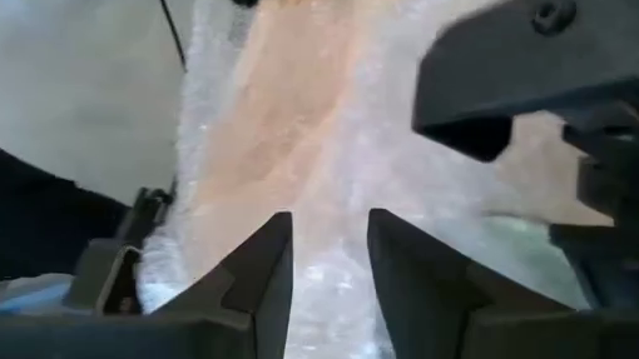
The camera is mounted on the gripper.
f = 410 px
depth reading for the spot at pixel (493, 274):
0.073 meters
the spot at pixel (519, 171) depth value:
0.269 meters
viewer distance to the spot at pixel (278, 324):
0.080 meters
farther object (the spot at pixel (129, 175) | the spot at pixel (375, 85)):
the spot at pixel (129, 175)
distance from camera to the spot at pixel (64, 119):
1.344 meters
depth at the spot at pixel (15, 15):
1.703 meters
